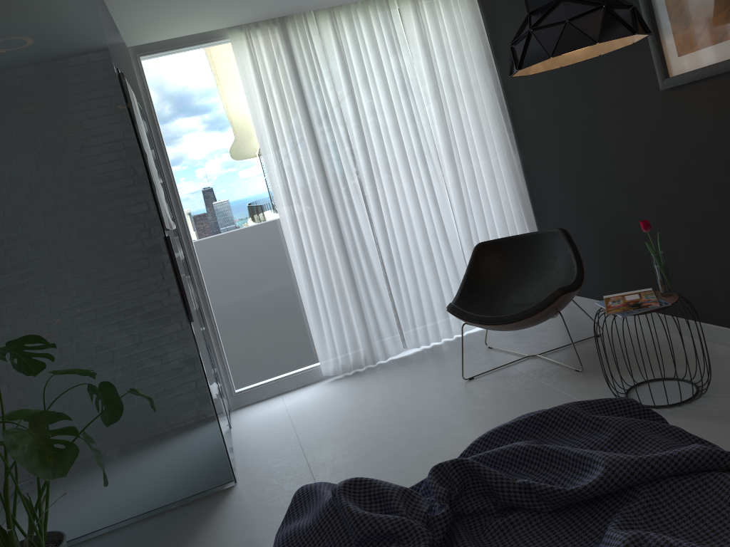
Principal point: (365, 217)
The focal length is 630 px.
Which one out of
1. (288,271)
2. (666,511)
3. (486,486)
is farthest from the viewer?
(288,271)

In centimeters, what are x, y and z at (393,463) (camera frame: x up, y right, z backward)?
(-113, 13, -288)

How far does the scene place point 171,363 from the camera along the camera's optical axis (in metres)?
3.03

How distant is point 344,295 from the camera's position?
4374 millimetres

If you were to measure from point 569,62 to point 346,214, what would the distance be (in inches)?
74.6

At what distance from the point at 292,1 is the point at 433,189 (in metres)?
1.59

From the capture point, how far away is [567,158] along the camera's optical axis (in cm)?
412

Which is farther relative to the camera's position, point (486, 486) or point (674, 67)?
point (674, 67)

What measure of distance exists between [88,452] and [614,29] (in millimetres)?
2974

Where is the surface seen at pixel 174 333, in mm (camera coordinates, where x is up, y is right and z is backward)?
(-562, -920, -3039)

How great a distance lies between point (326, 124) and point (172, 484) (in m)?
2.43

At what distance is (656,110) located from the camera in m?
3.23

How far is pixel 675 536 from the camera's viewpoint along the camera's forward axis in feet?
3.62

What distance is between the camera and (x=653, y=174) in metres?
3.37

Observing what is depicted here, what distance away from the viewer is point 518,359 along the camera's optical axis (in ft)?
12.3

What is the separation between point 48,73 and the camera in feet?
9.54

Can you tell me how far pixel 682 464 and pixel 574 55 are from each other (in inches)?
88.3

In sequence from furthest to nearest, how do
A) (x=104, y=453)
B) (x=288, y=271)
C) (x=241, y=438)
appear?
(x=288, y=271)
(x=241, y=438)
(x=104, y=453)

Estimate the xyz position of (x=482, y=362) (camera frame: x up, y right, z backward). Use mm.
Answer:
(-902, 730, -3918)

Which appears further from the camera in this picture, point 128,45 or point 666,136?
point 128,45

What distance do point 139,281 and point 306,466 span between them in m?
1.21

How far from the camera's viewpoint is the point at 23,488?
2882mm
